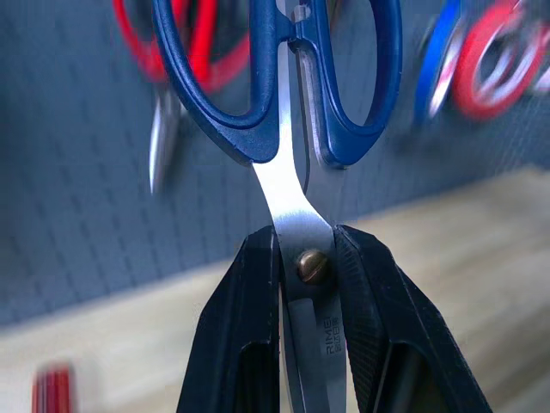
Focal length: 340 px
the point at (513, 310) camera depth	0.341 metres
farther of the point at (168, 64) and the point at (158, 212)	the point at (158, 212)
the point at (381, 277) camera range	0.072 metres
